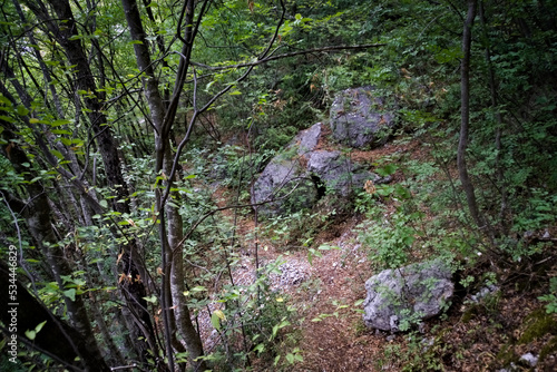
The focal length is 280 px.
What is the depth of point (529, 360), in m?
2.539
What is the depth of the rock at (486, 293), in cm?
346.7
